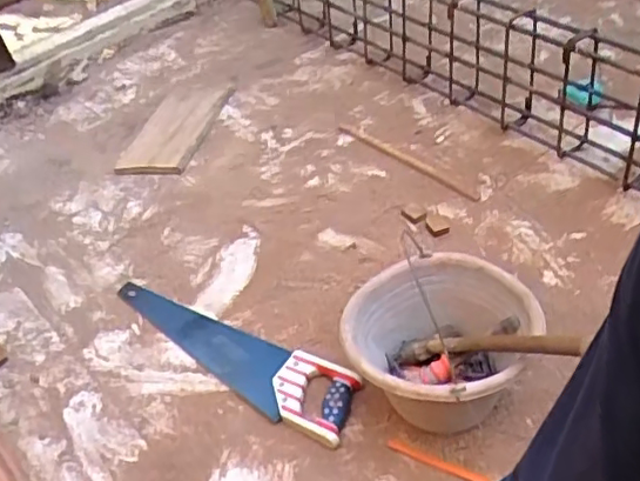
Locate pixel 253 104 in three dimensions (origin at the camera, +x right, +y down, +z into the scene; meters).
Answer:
(-0.164, -0.335, 1.709)

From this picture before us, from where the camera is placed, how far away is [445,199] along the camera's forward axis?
1.32 m

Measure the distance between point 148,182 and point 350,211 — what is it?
507 millimetres

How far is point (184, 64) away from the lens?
1931 mm

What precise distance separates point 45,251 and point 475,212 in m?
0.89

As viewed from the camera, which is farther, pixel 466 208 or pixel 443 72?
pixel 443 72

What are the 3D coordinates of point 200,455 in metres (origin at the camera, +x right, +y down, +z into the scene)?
(-0.178, 0.320, 1.043)

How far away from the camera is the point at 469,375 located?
1.02m

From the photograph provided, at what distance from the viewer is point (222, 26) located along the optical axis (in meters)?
2.07

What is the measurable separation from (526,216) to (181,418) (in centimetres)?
70.0

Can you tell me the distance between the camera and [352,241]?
4.243 ft

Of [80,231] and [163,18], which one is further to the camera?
[163,18]

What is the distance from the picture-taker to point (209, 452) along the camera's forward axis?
1.04 meters

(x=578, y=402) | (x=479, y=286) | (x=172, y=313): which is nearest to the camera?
(x=578, y=402)

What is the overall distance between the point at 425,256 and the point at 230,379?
378mm

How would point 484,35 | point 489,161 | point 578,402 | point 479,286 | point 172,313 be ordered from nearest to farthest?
point 578,402 < point 479,286 < point 172,313 < point 489,161 < point 484,35

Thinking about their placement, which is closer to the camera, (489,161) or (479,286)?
(479,286)

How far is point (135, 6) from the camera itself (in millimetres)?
2143

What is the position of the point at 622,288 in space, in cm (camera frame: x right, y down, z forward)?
(14.5, 2.3, 32.5)

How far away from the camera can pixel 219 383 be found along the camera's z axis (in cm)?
113.1

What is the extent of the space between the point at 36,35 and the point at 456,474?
6.517 feet

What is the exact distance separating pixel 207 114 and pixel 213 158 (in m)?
0.22

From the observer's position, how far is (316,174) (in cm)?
147.0
